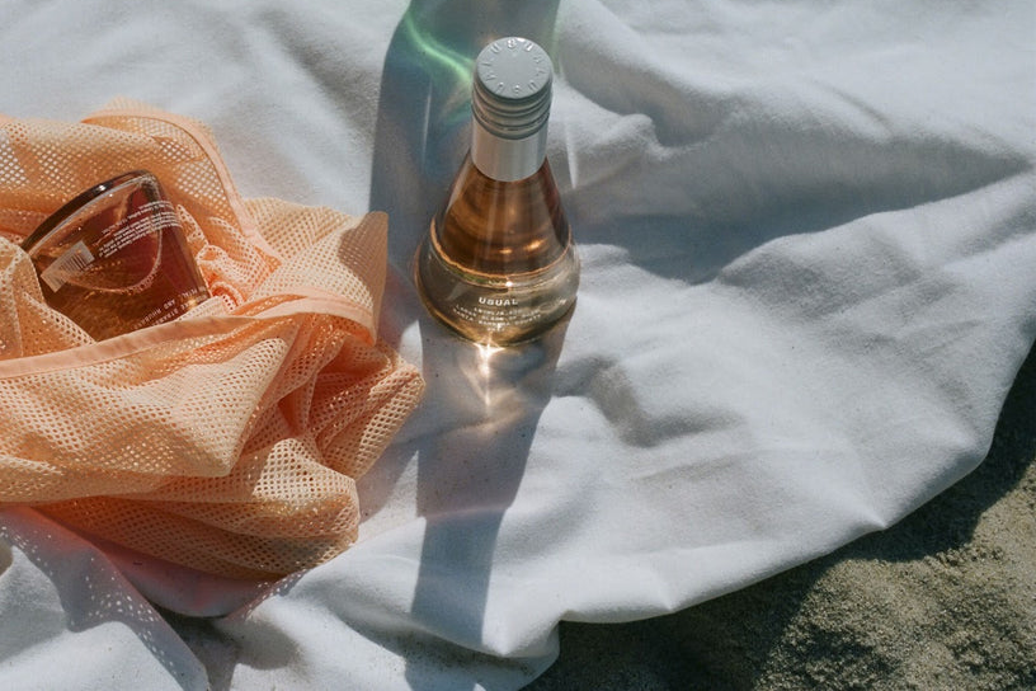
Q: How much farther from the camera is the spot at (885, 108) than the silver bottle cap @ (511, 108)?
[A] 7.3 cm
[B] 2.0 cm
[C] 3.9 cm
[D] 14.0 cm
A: [D] 14.0 cm
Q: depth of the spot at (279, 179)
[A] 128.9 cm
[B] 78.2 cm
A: [B] 78.2 cm
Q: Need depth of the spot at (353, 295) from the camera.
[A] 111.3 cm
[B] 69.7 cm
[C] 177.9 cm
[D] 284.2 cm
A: [B] 69.7 cm
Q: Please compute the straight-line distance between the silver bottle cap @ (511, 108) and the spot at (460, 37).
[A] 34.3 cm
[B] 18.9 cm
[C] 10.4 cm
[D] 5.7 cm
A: [B] 18.9 cm
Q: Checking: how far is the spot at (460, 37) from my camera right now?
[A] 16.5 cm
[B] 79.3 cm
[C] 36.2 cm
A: [B] 79.3 cm
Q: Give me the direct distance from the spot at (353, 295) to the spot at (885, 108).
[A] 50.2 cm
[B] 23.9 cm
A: [B] 23.9 cm
